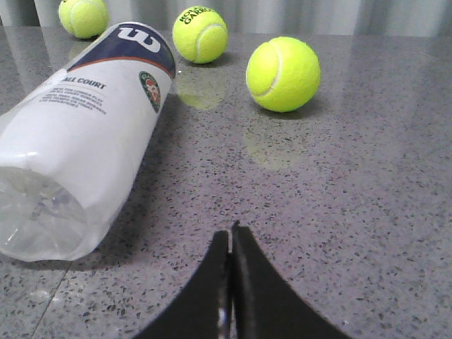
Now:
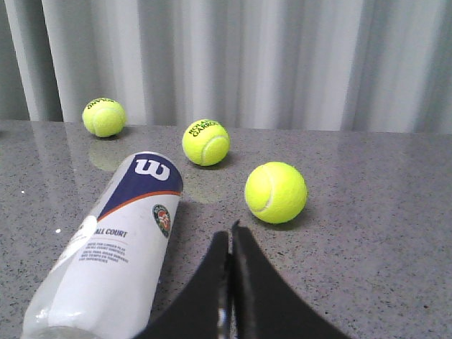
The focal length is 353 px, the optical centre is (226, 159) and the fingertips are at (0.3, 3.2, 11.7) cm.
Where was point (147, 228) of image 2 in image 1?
[132, 90]
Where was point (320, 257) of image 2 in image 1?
[334, 142]
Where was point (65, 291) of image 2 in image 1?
[17, 129]
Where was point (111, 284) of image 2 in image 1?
[82, 130]
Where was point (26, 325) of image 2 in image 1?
out of view
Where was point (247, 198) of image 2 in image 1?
[249, 80]
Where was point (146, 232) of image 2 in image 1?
[130, 93]
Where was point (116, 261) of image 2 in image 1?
[89, 108]
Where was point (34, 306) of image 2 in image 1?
out of view
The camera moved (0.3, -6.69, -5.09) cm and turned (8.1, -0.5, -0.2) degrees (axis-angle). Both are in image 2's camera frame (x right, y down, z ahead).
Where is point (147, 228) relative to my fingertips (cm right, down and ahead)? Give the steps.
Same point in image 1: (132, 90)
Lens distortion: small
Corrected for the turn = (132, 90) rotated by (-8.1, 0.5, 0.2) degrees = (137, 141)
Shift in y = 141 - 228 = -87 px
Pixels from centre = 141 - 159 = -18 px
Depth = (focal length · move down - pixels from centre · move ahead) / shift = (353 · (-6.69) - (-18) · (-5.09)) / (-87) = (-2361.57 - 91.62) / (-87) = -2453.19 / (-87) = 28.2 cm
Right of the camera = (x - centre x) · depth / focal length = (147 - 226) · 28.2 / 353 = -6.3 cm
Down from the camera = (y - centre y) · depth / focal length = (228 - 159) · 28.2 / 353 = 5.5 cm
From the fingertips = (right, down, depth) - fingertips = (-6.3, 5.5, 28.2) - (0.3, 3.2, 11.7) = (-6.6, 2.3, 16.5) cm
Between the fingers? no
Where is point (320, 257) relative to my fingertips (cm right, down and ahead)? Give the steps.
Same point in image 1: (334, 142)
Lens distortion: small
Corrected for the turn = (334, 142) rotated by (-8.1, 0.5, 0.2) degrees = (338, 192)
Shift in y = 192 - 257 = -65 px
Pixels from centre = 192 - 159 = 33 px
Depth = (focal length · move down - pixels from centre · move ahead) / shift = (353 · (-6.69) - 33 · (-5.09)) / (-65) = (-2361.57 - (-167.97)) / (-65) = -2193.6 / (-65) = 33.7 cm
Right of the camera = (x - centre x) · depth / focal length = (320 - 226) · 33.7 / 353 = 9.0 cm
Down from the camera = (y - centre y) · depth / focal length = (257 - 159) · 33.7 / 353 = 9.4 cm
From the fingertips = (right, down, depth) - fingertips = (9.0, 9.4, 33.7) - (0.3, 3.2, 11.7) = (8.7, 6.2, 22.0) cm
Between the fingers? no
